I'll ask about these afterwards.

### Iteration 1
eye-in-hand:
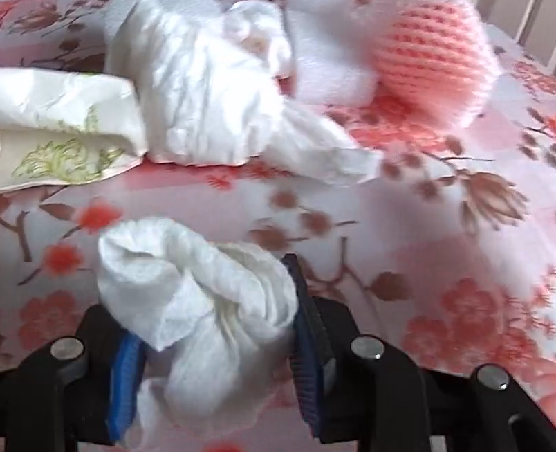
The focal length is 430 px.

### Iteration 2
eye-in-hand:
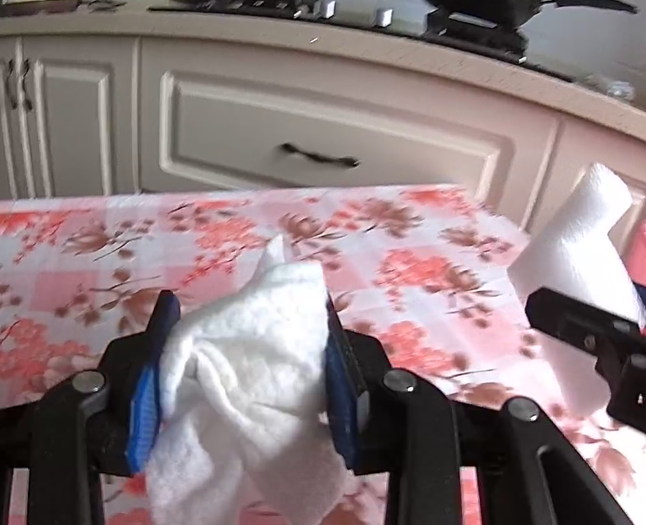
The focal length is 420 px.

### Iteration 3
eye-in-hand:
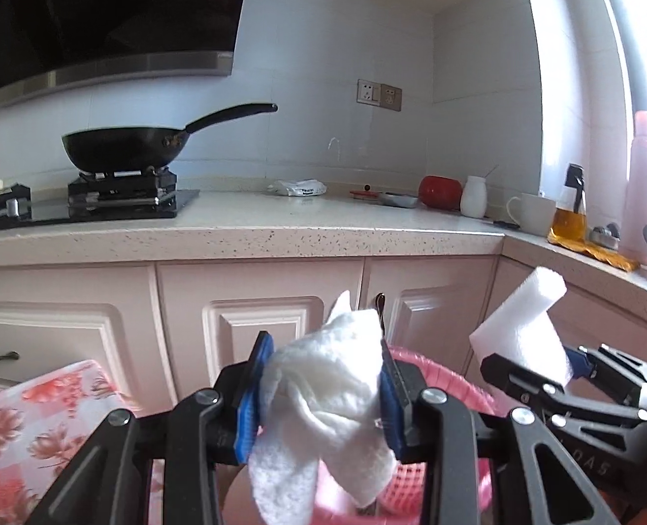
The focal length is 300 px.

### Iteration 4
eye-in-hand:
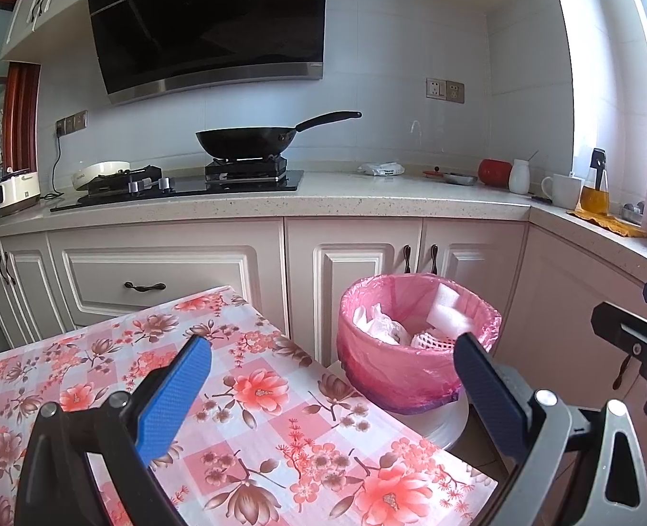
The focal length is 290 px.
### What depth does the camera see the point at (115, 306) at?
Roughly 666 mm

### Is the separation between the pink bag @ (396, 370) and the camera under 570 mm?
Yes

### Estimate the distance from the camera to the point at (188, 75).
Roughly 836 mm

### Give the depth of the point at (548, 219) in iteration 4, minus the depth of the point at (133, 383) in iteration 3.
119 mm

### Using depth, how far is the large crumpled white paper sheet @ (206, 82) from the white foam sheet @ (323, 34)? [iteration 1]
Roughly 126 mm

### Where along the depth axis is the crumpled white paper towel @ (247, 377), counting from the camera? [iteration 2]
Roughly 97 mm

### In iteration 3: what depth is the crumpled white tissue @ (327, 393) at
Roughly 90 mm

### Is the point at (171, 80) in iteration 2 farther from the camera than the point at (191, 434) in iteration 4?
Yes

